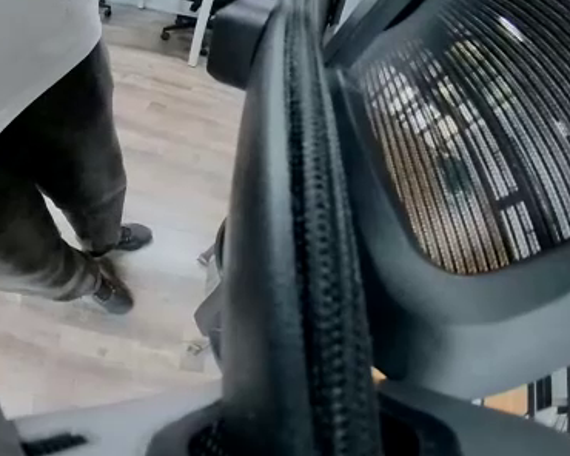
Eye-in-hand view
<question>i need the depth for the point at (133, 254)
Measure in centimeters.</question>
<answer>94.9 centimeters</answer>
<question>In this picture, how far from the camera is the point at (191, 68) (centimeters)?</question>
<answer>162.3 centimeters</answer>
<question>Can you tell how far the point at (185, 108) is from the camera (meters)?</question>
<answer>1.433 meters</answer>
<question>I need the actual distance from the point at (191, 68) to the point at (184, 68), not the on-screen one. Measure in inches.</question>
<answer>2.4 inches</answer>
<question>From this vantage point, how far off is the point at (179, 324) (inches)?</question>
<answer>35.4 inches</answer>
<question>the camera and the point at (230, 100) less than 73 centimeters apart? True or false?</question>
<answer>False</answer>
